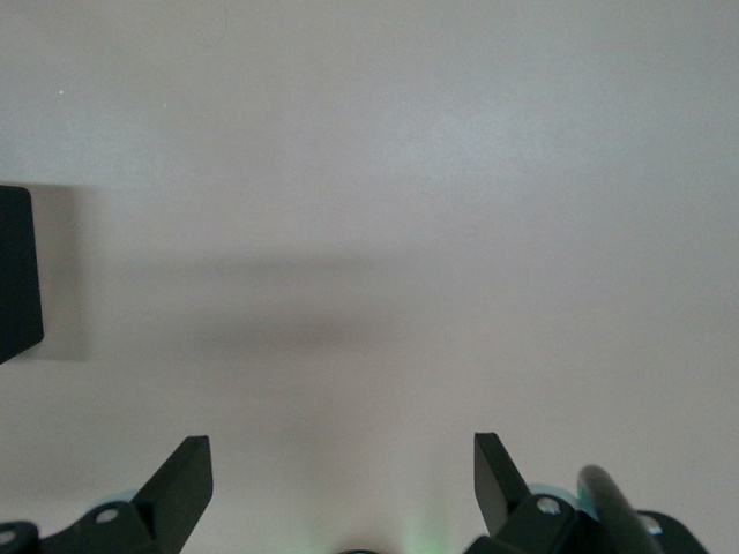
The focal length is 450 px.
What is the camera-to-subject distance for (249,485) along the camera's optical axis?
2.260 ft

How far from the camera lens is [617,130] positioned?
559 millimetres

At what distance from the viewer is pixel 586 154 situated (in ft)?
1.86

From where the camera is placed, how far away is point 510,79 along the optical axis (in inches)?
21.82

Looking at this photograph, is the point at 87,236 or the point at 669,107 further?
the point at 87,236

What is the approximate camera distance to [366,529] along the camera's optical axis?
0.69m

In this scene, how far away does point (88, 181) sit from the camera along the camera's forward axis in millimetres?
610

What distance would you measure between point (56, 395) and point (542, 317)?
73.1 cm

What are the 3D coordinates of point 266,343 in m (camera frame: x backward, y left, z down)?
(-0.642, 0.153, 0.093)

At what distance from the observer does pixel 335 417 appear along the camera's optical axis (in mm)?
658

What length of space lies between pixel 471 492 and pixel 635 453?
24.4cm

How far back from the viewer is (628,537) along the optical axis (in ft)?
0.31

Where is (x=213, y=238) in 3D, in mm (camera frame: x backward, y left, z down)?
(-616, 220, -56)

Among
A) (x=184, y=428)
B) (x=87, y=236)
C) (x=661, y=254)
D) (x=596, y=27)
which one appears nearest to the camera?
(x=596, y=27)

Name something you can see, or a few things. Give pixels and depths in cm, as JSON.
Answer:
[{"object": "box", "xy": [17, 271], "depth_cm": 58.7}]

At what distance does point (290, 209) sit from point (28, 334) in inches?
15.80

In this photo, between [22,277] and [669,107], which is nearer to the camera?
[669,107]

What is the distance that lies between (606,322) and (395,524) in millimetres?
437
